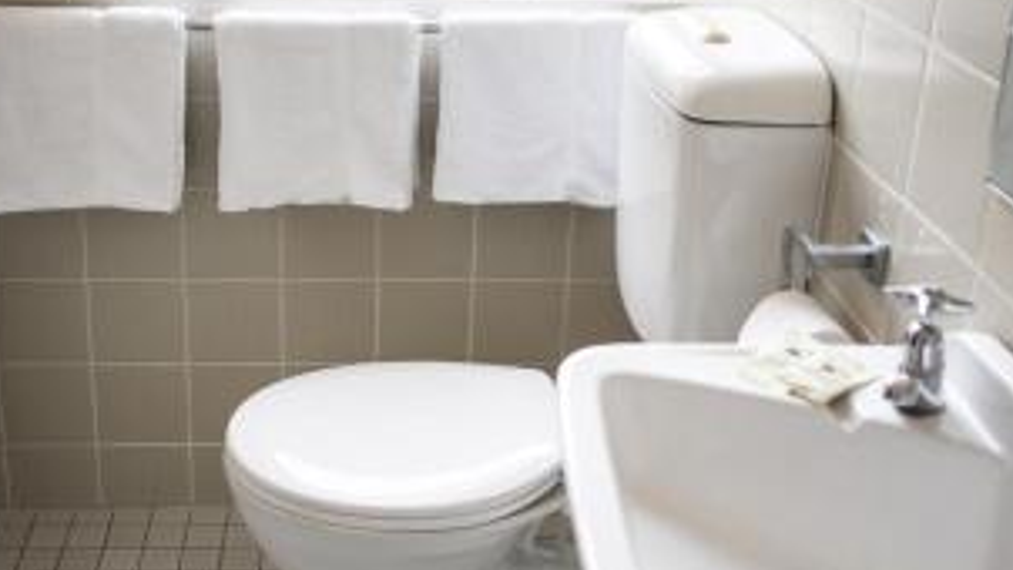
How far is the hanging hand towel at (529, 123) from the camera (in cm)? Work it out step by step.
Edge pixels: (438, 110), (619, 110)
Actual size ~ 26.7 cm
Apparent size = 619 - 438 = 181 px
Focal length ~ 1490 px
Distance from the camera = focal length * actual size / apparent size = 1490 * 26.7 / 181 = 219.8 cm
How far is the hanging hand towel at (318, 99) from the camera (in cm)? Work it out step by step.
Edge pixels: (218, 111), (419, 111)
Actual size ~ 29.2 cm
Apparent size = 419 - 218 = 201 px
Distance from the camera = focal length * actual size / apparent size = 1490 * 29.2 / 201 = 216.5 cm
